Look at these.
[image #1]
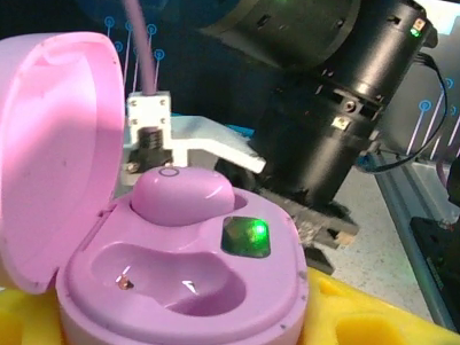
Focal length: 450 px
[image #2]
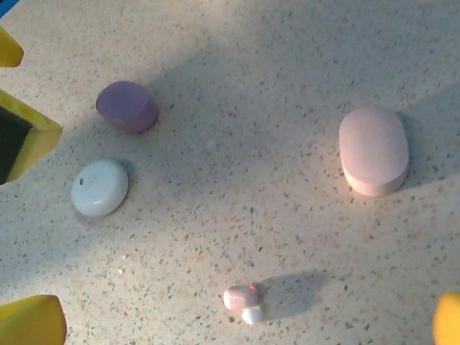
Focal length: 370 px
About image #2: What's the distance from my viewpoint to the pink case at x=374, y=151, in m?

I'd say 0.226 m.

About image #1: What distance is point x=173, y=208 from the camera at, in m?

Somewhere near 0.085 m.

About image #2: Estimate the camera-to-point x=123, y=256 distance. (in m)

The depth is 0.282 m.

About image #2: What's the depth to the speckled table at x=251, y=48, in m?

Maybe 0.345 m.

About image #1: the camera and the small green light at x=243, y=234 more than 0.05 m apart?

yep

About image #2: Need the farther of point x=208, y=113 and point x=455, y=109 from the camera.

Point x=208, y=113 is the farther one.

